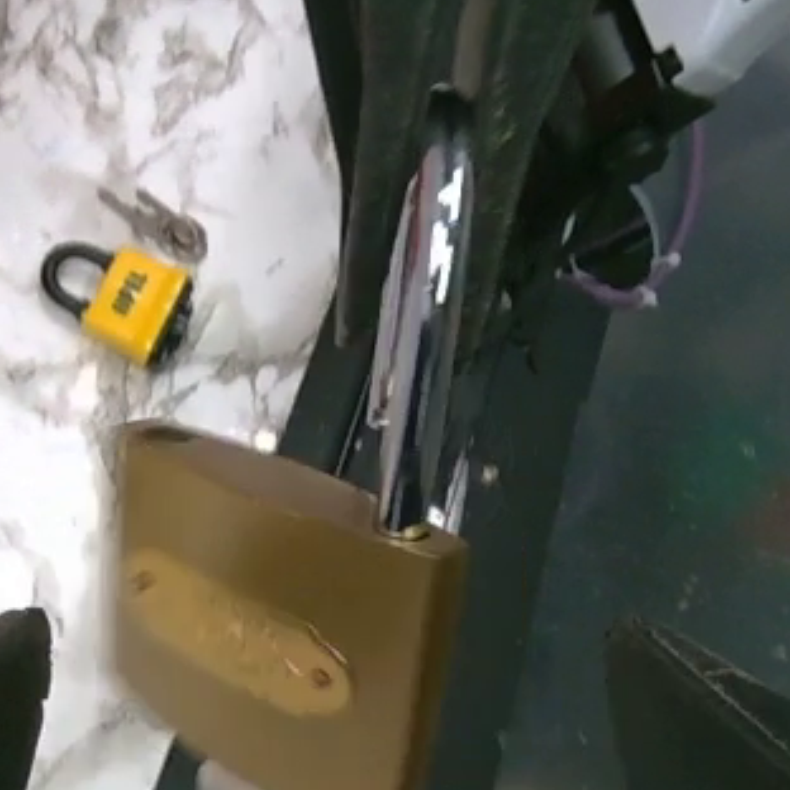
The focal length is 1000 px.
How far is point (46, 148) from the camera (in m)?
0.48
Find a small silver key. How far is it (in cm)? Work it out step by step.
Pixel: (175, 231)
Opposite edges: (104, 190), (206, 252)
Size in pixels = sqrt((206 - 104)**2 + (252 - 190)**2) = 119 px
Real size ~ 5.7 cm
Depth = focal length * real size / size in pixels = 1000 * 5.7 / 119 = 47.9 cm
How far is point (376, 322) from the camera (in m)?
0.15
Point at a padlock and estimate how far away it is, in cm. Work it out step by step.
Pixel: (137, 312)
Opposite edges: (40, 268), (186, 326)
Size in pixels = sqrt((186 - 40)**2 + (326 - 268)**2) = 157 px
Real size ~ 7.0 cm
Depth = focal length * real size / size in pixels = 1000 * 7.0 / 157 = 44.6 cm
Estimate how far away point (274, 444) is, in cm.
49.1
